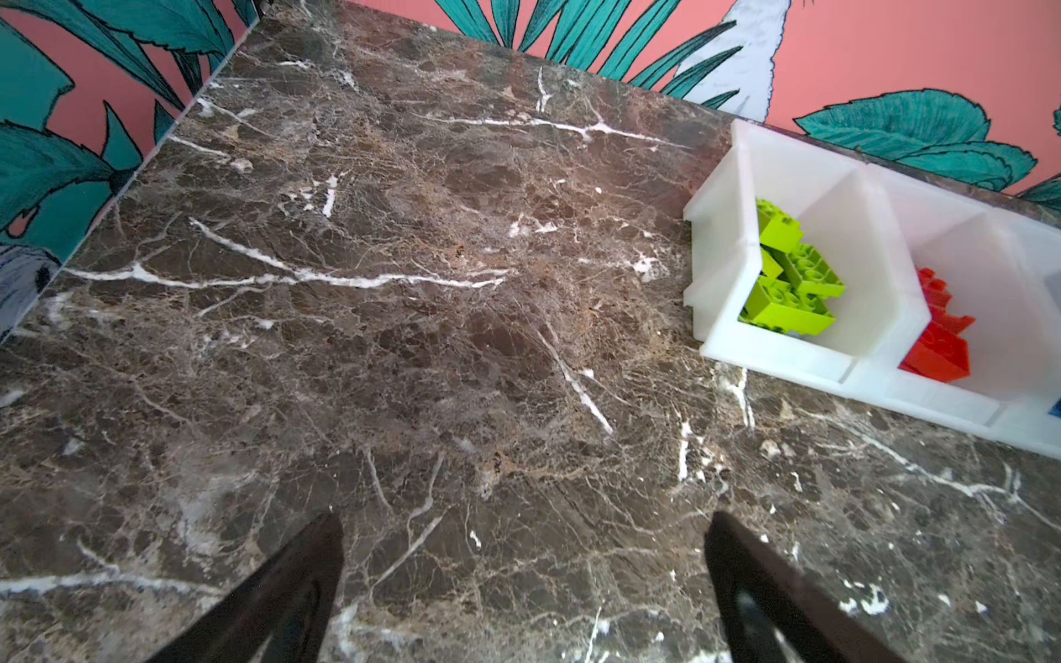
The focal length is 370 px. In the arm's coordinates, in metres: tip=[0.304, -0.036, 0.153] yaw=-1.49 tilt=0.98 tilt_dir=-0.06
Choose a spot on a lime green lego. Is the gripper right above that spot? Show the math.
Lime green lego: at (779, 229)
Going straight down, the gripper lands at: (468, 536)
Error right in the image ≈ 0.232 m
Error up in the image ≈ 0.200 m
Image right, in the arm's axes = (cos(yaw), sin(yaw)) = (cos(-1.49), sin(-1.49)) = (0.081, -0.997)
Image up, in the arm's axes = (-sin(yaw), cos(yaw)) = (0.997, 0.081)
Move = error right × image right + error up × image up = 0.232 × (0.081, -0.997) + 0.200 × (0.997, 0.081) = (0.218, -0.215) m
Target = tip + move = (0.304, -0.036) + (0.218, -0.215) = (0.522, -0.251) m
Distance to move = √(0.218² + (-0.215)²) = 0.306 m
Lined up (within 0.02 m)? 0.306 ≥ 0.02, so no
